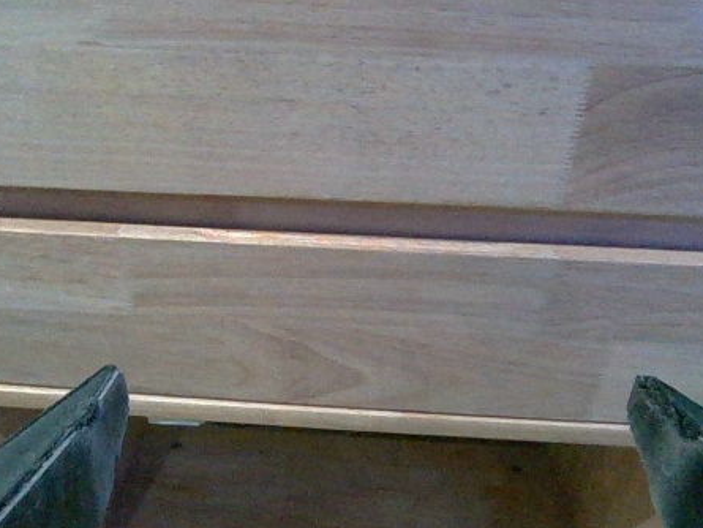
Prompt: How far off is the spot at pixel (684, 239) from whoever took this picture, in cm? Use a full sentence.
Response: Relative to the camera, the spot at pixel (684, 239) sits at a depth of 37.0 centimetres.

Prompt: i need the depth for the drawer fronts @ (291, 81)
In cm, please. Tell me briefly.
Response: The depth of the drawer fronts @ (291, 81) is 31.5 centimetres.

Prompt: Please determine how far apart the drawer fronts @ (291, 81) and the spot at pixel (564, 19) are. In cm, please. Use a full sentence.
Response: In the real scene, the drawer fronts @ (291, 81) and the spot at pixel (564, 19) are separated by 13.3 centimetres, point to point.

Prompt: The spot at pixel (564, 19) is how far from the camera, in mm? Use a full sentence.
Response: The spot at pixel (564, 19) is at a depth of 298 millimetres.

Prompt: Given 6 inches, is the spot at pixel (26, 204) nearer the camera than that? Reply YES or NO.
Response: NO

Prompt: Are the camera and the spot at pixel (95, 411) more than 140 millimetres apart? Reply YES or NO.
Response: NO

